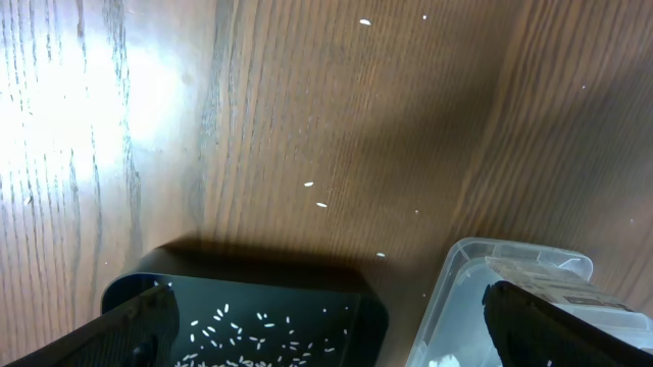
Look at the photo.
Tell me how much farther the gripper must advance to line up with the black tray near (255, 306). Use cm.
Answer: 12.3 centimetres more.
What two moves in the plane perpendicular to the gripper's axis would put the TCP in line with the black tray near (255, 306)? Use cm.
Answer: The gripper should go 5.8 centimetres left and 13.1 centimetres down.
